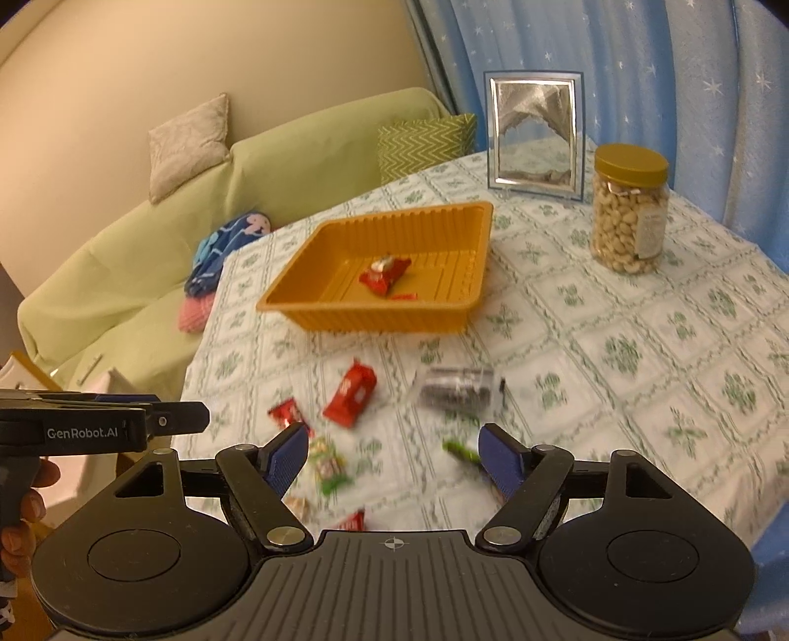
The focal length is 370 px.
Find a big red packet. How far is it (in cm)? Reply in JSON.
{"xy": [351, 398], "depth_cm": 34.6}
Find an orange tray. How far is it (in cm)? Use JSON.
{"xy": [316, 247], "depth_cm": 53.0}
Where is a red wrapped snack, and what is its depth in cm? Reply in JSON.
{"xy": [383, 272], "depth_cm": 47.2}
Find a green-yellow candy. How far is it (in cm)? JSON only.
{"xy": [327, 462], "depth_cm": 30.3}
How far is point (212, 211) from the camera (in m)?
1.400
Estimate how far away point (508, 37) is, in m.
0.753
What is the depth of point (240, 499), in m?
0.068
